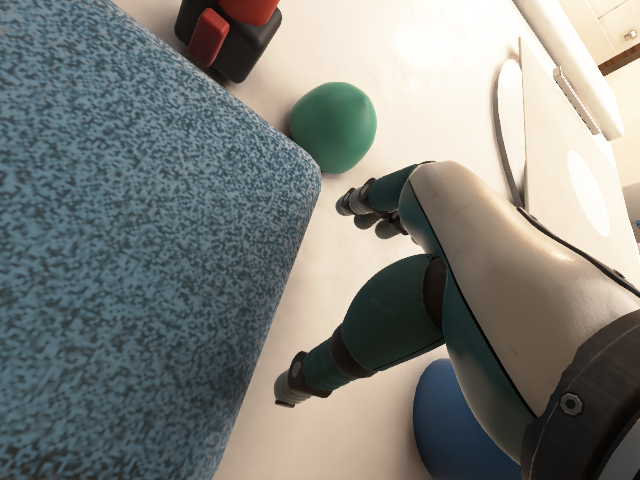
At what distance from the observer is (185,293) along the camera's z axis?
0.495ft

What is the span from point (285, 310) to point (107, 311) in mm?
131

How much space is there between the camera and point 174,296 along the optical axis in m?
0.148

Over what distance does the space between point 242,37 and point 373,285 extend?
21.1 centimetres

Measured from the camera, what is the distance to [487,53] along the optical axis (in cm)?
67.4

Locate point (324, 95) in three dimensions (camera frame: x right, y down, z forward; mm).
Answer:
(4, -119, 270)

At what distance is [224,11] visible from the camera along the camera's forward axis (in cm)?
22.0

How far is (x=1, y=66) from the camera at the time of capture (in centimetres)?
13.3

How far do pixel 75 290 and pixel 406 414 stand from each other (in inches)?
10.55

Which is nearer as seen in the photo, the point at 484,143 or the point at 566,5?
the point at 484,143

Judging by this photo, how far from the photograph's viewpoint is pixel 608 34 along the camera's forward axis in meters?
2.304

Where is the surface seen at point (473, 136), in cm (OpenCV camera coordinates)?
(24.5, -16.5, 52.4)

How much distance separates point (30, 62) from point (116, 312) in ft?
0.370

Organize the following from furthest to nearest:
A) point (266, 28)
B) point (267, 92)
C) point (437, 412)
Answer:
1. point (267, 92)
2. point (437, 412)
3. point (266, 28)

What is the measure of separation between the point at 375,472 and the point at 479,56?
71.5 cm

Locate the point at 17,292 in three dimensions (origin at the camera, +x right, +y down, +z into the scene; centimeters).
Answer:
(-10.9, 1.9, 11.8)

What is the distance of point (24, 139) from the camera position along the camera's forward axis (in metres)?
0.131

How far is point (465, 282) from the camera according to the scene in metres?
0.082

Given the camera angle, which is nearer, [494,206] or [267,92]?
[494,206]

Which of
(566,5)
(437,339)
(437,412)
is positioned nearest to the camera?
(437,339)

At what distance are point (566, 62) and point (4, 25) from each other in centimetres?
131.5

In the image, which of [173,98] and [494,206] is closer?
[494,206]

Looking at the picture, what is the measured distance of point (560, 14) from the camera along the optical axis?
1026 mm
